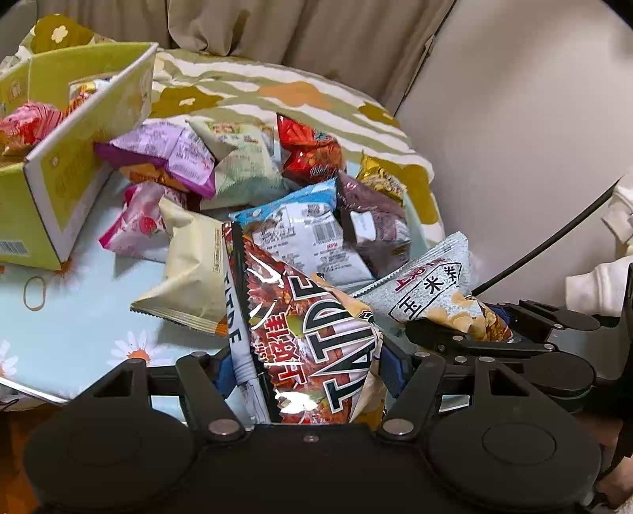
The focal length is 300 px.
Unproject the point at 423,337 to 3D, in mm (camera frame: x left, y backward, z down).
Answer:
(-79, -193, 44)

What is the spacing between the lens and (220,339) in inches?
9.14

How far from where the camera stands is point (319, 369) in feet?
0.36

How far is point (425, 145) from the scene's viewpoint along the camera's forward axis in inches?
45.27

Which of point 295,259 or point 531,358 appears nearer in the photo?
point 531,358

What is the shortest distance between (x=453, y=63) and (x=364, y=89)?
1.695 ft

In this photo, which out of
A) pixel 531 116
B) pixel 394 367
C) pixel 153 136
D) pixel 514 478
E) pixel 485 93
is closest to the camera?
pixel 514 478

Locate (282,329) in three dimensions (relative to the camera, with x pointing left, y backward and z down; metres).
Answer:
(0.012, -0.116, 0.022)

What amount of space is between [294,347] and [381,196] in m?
0.24

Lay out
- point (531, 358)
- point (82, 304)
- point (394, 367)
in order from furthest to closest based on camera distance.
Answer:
point (82, 304)
point (531, 358)
point (394, 367)

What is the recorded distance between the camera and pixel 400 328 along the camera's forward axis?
8.29 inches

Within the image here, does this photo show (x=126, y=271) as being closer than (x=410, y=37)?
Yes

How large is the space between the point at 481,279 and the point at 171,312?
91.3 centimetres

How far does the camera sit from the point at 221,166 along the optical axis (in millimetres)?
277

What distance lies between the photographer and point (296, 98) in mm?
910

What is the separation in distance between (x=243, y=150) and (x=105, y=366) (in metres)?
0.23

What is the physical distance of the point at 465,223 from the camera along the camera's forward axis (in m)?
0.92

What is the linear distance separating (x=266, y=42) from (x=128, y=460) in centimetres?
153.3

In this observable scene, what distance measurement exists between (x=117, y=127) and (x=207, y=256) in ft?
0.70

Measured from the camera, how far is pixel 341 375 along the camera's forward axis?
0.11 meters

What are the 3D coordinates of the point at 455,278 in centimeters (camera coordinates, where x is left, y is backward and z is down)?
(-10.9, -20.2, 0.3)

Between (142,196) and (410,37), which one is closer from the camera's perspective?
(142,196)

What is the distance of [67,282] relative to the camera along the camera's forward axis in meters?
0.20
